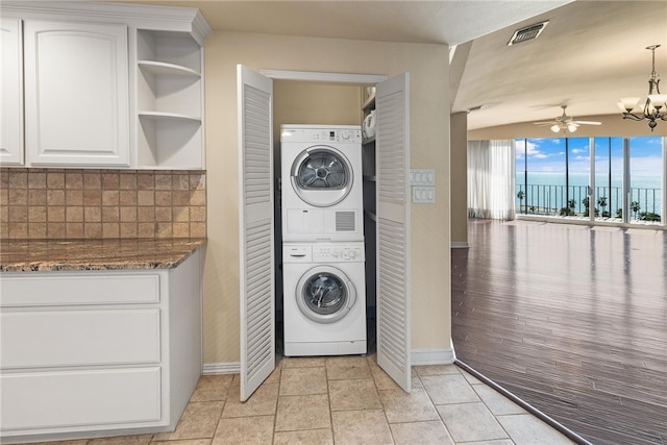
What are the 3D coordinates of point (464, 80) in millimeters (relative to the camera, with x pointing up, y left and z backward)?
(2045, -1887, -5848)

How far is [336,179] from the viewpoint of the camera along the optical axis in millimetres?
3168

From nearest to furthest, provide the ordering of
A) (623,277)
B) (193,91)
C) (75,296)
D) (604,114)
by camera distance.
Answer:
(75,296) → (193,91) → (623,277) → (604,114)

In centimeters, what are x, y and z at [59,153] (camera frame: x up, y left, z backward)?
(41, 162, -239)

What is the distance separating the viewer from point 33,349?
6.51 ft

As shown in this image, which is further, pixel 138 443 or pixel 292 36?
pixel 292 36

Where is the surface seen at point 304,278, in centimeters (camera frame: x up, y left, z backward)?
(-43, 22, -306)

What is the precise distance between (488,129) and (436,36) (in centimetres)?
946

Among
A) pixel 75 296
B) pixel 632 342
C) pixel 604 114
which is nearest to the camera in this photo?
pixel 75 296

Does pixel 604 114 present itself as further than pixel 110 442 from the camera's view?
Yes

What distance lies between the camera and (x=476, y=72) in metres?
5.50

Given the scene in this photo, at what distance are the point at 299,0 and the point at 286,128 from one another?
969 mm

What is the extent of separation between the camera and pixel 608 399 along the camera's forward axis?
246 cm

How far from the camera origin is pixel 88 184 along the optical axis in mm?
2732

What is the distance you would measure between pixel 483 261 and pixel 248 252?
4966 millimetres

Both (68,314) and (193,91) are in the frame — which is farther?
(193,91)

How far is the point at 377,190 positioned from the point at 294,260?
81cm

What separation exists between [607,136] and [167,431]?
11.0 metres

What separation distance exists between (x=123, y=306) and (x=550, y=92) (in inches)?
289

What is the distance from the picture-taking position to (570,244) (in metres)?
7.99

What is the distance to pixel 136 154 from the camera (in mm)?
2467

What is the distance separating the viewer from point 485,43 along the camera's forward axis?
4285mm

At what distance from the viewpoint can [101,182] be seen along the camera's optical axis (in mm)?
2742
